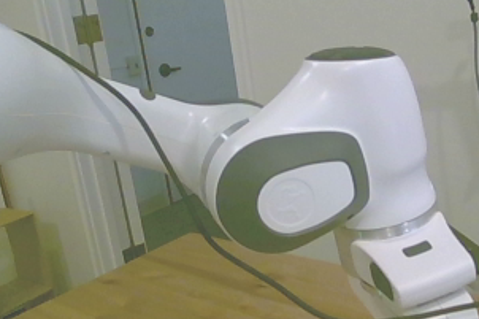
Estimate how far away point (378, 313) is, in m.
0.553
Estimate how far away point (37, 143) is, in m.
0.436
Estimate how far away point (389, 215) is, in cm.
46.3
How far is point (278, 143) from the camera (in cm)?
41.9
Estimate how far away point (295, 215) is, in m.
0.423
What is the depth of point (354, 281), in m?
0.605
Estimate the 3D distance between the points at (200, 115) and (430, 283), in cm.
22.9
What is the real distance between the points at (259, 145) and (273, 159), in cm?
1.5
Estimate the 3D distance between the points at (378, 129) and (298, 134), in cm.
5.9
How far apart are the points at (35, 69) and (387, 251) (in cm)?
27.4
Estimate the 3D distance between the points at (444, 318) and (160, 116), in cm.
26.7
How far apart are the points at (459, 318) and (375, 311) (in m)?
0.133
